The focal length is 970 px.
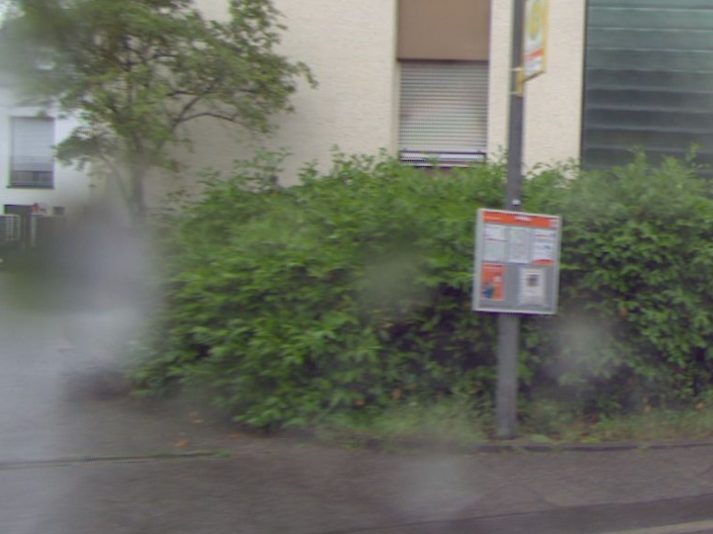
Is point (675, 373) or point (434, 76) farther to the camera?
point (434, 76)

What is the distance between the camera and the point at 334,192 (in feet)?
33.0

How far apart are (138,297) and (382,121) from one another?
4431 millimetres

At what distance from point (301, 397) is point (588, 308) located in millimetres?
2848

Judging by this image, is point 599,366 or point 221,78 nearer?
point 599,366

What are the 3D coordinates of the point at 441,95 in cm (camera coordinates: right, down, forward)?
(118, -228, 1363)

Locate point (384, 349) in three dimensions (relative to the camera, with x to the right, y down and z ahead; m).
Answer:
(0.27, 0.72, 9.06)

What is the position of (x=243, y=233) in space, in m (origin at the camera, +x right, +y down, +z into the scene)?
(-1.03, -0.30, 9.77)

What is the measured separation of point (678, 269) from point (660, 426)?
1.57 m

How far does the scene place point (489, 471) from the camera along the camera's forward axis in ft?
24.3

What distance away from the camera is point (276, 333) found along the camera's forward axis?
29.7 ft

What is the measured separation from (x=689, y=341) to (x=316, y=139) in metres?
6.47

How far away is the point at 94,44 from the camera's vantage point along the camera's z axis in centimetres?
1314

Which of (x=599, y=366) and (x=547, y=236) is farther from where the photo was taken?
(x=599, y=366)

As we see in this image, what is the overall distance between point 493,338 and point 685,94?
5760mm

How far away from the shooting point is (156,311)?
10.4 meters

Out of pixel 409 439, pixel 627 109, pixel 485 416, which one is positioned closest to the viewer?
pixel 409 439

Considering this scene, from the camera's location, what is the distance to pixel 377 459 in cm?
827

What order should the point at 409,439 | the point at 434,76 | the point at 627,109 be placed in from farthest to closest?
the point at 434,76
the point at 627,109
the point at 409,439

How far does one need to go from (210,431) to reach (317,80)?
243 inches

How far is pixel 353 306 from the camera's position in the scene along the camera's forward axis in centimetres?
907

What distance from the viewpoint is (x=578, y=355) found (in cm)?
910

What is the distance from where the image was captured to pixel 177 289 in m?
9.85
